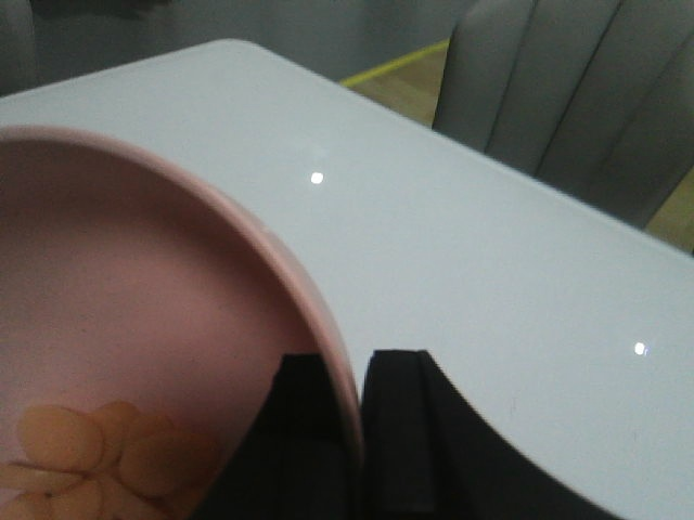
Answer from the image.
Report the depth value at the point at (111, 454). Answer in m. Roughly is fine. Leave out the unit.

0.16

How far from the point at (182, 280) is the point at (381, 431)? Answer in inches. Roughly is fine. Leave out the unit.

3

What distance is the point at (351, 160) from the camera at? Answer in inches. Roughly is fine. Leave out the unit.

24

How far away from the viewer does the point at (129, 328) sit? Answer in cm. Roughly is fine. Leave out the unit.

16

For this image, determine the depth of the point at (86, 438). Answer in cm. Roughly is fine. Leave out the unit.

16

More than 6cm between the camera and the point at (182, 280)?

yes

